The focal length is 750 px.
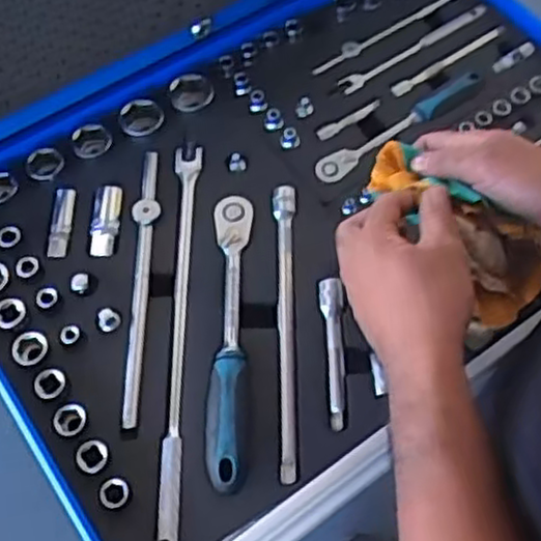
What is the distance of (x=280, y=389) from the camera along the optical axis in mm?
577

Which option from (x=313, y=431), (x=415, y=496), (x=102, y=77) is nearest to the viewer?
(x=415, y=496)

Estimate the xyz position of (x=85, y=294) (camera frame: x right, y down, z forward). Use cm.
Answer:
(-14.8, 1.9, 60.5)

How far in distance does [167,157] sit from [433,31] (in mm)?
316

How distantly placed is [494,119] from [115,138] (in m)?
0.354

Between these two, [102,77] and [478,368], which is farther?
[102,77]

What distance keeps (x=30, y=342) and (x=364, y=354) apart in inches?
10.12

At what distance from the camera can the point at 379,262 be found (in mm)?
469

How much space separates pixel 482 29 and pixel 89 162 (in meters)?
0.429

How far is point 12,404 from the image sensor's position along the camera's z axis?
1.831 feet

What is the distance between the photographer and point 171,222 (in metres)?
0.641

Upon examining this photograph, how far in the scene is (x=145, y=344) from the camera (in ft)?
1.945

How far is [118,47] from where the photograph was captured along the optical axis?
2.053ft

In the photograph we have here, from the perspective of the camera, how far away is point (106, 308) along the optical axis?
1.960ft

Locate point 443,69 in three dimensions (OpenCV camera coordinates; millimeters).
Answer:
(172, -199, 734)

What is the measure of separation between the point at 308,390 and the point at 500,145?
23.2 cm

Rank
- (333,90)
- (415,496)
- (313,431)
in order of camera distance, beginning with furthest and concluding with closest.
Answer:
(333,90) → (313,431) → (415,496)

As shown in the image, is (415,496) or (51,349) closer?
(415,496)

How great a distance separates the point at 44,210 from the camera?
0.637 m

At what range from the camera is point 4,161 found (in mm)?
644

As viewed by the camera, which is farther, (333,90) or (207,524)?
(333,90)

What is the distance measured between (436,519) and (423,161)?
10.40 inches

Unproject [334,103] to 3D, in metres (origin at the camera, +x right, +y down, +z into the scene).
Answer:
(0.061, -0.161, 0.716)
